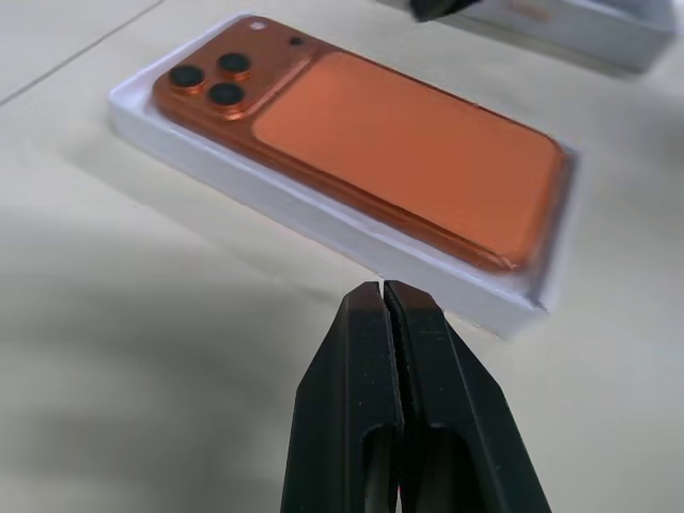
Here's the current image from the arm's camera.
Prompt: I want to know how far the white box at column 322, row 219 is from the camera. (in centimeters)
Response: Approximately 15.1 centimeters.

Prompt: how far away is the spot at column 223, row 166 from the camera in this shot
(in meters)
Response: Around 0.156 meters.

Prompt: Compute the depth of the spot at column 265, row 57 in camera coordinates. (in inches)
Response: It's 7.0 inches away.

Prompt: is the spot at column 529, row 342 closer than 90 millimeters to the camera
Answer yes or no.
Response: No.

